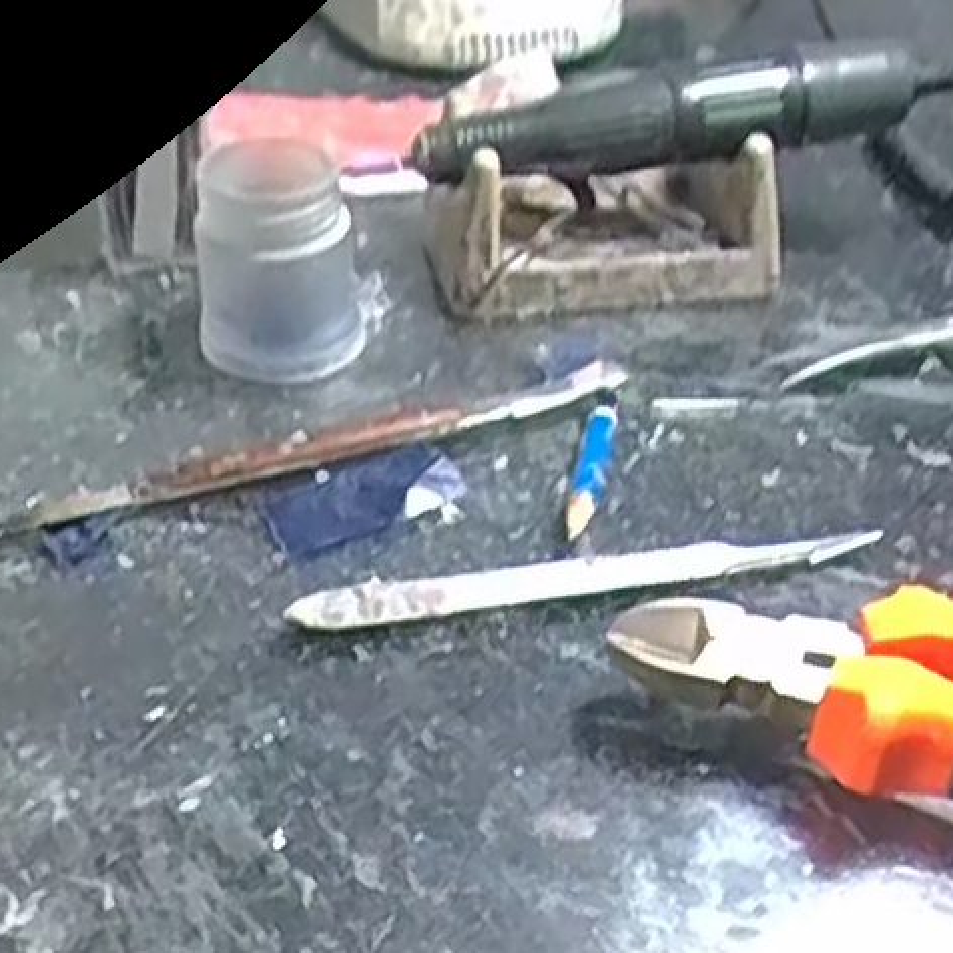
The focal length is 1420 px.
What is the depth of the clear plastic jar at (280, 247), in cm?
37.8
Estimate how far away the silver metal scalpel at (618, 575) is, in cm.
32.7
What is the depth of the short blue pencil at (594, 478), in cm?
35.7
